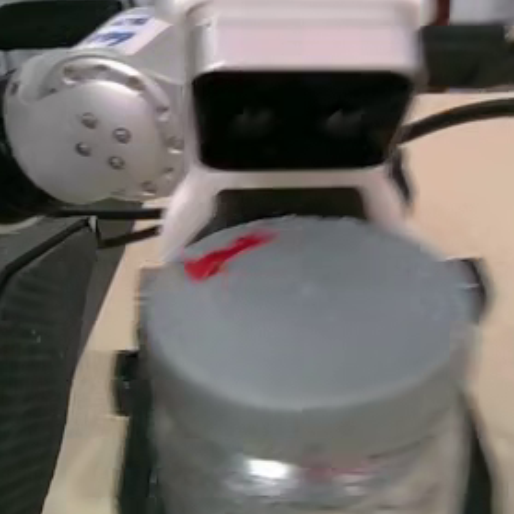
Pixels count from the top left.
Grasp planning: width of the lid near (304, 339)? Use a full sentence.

In reality, the lid near (304, 339) is 0.041 meters wide.

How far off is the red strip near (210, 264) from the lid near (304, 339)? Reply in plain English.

Straight-line distance, the lid near (304, 339) to the red strip near (210, 264): 0.023 meters.

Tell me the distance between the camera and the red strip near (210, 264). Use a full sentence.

Measured from the camera, the red strip near (210, 264) is 0.105 meters away.

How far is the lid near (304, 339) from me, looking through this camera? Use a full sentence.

The estimated depth of the lid near (304, 339) from the camera is 0.088 meters.

